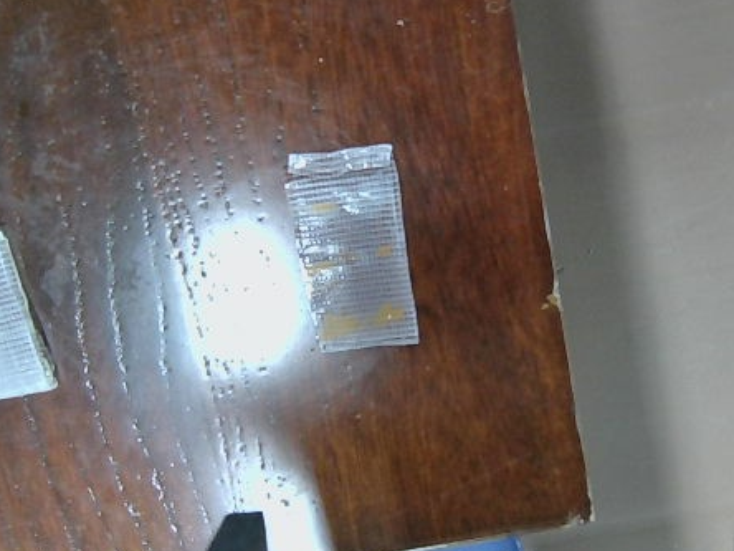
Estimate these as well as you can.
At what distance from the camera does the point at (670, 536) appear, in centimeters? 46.4 centimeters.
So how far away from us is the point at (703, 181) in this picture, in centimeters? 41.6 centimeters.
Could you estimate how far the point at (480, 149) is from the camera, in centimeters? 22.6 centimeters.
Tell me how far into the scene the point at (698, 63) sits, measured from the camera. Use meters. 0.404 meters.
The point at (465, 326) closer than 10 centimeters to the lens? No.
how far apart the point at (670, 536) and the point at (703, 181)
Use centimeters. 22.0 centimeters.
